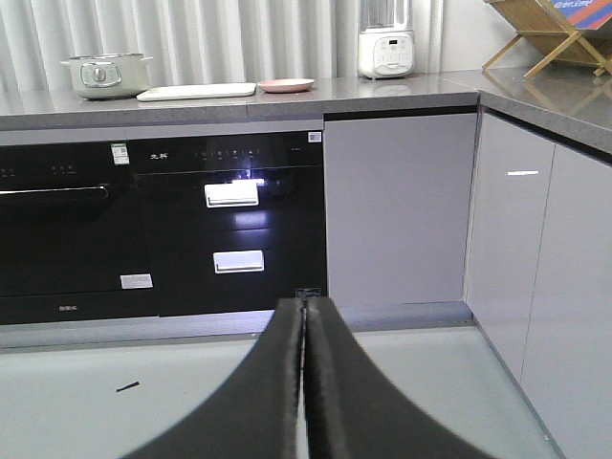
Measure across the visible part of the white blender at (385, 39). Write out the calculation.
True size ≈ 20.0 cm
Edge pixels: (359, 39), (413, 39)
Size in pixels = 413 - 359 = 54 px
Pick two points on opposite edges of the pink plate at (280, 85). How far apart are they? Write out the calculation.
True size ≈ 18.0 cm
Edge pixels: (257, 85), (312, 85)
Size in pixels = 312 - 257 = 55 px
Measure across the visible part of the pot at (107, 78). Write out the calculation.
True size ≈ 13.5 cm
Edge pixels: (106, 54), (108, 98)
Size in pixels = √((108 - 106)² + (98 - 54)²) = 44 px
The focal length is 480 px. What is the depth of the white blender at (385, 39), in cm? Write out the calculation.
Distance from the camera = focal length · true size / size in pixels = 480 · 20.0 / 54 = 177.8 cm
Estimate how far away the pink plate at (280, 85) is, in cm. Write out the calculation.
Distance from the camera = focal length · true size / size in pixels = 480 · 18.0 / 55 = 157.1 cm
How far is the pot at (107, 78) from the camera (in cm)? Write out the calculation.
Distance from the camera = focal length · true size / size in pixels = 480 · 13.5 / 44 = 147.3 cm
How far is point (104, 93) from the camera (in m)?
1.539
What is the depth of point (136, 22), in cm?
186.3
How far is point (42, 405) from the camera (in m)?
1.413
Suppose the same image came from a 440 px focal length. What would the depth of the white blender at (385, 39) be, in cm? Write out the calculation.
Distance from the camera = focal length · true size / size in pixels = 440 · 20.0 / 54 = 163.0 cm
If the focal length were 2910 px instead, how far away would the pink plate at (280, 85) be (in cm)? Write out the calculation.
Distance from the camera = focal length · true size / size in pixels = 2910 · 18.0 / 55 = 952.4 cm
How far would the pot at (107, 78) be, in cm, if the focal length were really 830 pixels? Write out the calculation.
Distance from the camera = focal length · true size / size in pixels = 830 · 13.5 / 44 = 254.7 cm
